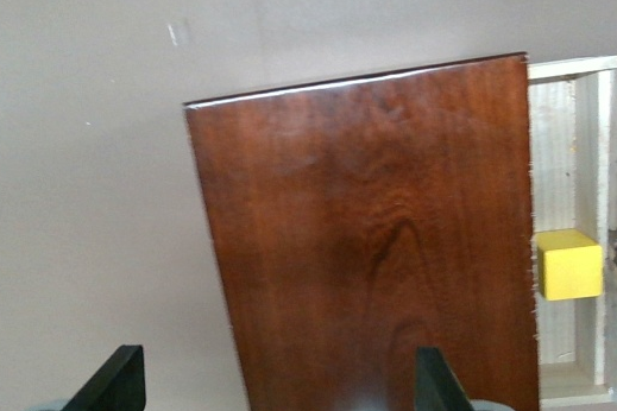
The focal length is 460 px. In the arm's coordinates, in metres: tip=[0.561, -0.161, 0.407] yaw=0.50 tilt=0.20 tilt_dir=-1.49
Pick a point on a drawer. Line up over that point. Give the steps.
Drawer: at (578, 130)
Spot straight below the gripper: (317, 192)
Error right in the picture ≈ 0.233 m
Error up in the picture ≈ 0.034 m
Picture right, in the arm's axes = (cos(yaw), sin(yaw)) = (cos(0.50), sin(0.50)) = (0.878, 0.479)
Picture up, in the arm's axes = (-sin(yaw), cos(yaw)) = (-0.479, 0.878)
Move = error right × picture right + error up × picture up = 0.233 × (0.878, 0.479) + 0.034 × (-0.479, 0.878) = (0.188, 0.141) m
Goal = tip + move = (0.561, -0.161) + (0.188, 0.141) = (0.749, -0.020) m
Distance to move = √(0.188² + 0.141²) = 0.235 m
Already lined up (within 0.02 m)? 0.235 ≥ 0.02, so no
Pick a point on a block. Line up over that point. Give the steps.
Block: at (567, 264)
Spot straight below the gripper: (317, 192)
Error right in the picture ≈ 0.218 m
Error up in the picture ≈ -0.078 m
Picture right, in the arm's axes = (cos(yaw), sin(yaw)) = (cos(0.50), sin(0.50)) = (0.878, 0.479)
Picture up, in the arm's axes = (-sin(yaw), cos(yaw)) = (-0.479, 0.878)
Move = error right × picture right + error up × picture up = 0.218 × (0.878, 0.479) + (-0.078) × (-0.479, 0.878) = (0.229, 0.036) m
Goal = tip + move = (0.561, -0.161) + (0.229, 0.036) = (0.790, -0.125) m
Distance to move = √(0.229² + 0.036²) = 0.232 m
Already lined up (within 0.02 m)? 0.232 ≥ 0.02, so no
